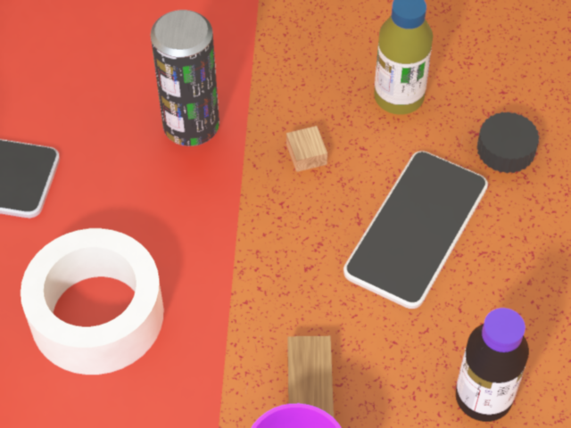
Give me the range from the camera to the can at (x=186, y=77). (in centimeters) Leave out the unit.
109.2
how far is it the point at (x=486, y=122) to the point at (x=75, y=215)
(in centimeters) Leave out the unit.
38.3
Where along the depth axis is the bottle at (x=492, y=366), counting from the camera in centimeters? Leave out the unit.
95.4
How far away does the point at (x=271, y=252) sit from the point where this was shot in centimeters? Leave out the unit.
111.5
